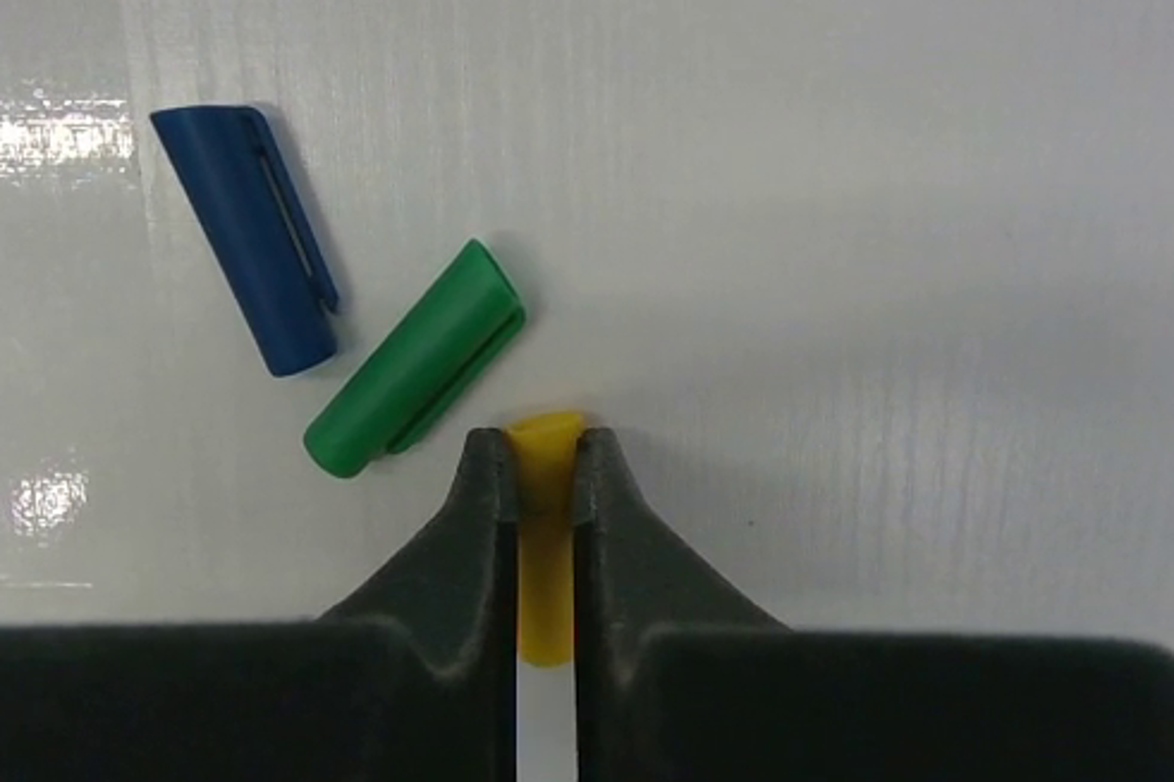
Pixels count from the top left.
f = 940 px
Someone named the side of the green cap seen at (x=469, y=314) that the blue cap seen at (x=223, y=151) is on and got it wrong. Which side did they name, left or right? right
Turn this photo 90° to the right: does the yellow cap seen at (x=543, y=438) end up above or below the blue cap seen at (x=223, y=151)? below
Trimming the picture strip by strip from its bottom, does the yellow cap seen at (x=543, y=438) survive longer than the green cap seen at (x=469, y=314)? no
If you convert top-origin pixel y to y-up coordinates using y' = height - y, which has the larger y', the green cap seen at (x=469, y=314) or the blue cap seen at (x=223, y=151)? the blue cap
